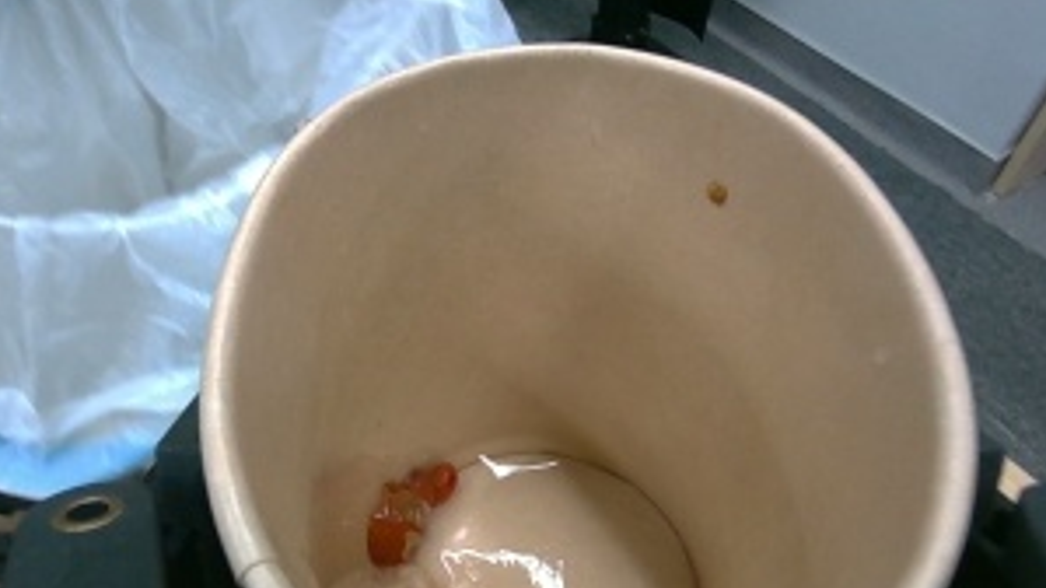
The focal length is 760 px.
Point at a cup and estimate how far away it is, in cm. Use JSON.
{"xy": [578, 246], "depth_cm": 12.7}
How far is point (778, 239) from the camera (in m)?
0.095
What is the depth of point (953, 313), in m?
1.264
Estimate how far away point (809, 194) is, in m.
0.089
